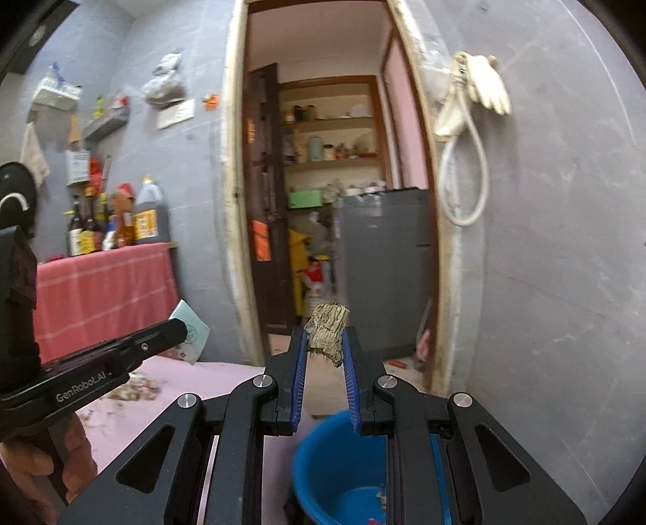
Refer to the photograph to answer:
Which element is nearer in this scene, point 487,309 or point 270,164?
point 487,309

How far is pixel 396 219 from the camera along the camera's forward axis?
1.087m

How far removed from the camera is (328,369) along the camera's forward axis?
1.229 meters

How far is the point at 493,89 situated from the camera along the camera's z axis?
1.238ft

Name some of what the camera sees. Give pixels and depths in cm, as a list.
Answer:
- basin (323, 476): 31.7 cm
- wrapper (192, 332): 16.3 cm

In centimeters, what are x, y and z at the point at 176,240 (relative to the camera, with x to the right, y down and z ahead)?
(-51.0, -10.2, 77.3)

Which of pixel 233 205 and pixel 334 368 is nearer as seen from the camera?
pixel 233 205

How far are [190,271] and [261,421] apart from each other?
33.50 inches

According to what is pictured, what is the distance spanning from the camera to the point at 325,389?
3.503 ft

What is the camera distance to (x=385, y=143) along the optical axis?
1770 mm

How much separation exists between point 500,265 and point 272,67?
1.901m

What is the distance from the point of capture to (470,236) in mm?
703

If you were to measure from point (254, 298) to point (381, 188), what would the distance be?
1408 millimetres

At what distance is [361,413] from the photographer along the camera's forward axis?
6.7cm

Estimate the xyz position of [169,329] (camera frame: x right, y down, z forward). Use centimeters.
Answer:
(-10.2, 4.0, 14.3)

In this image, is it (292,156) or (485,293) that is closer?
(485,293)

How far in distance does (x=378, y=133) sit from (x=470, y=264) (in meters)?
1.518

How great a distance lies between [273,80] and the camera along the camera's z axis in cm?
139.3
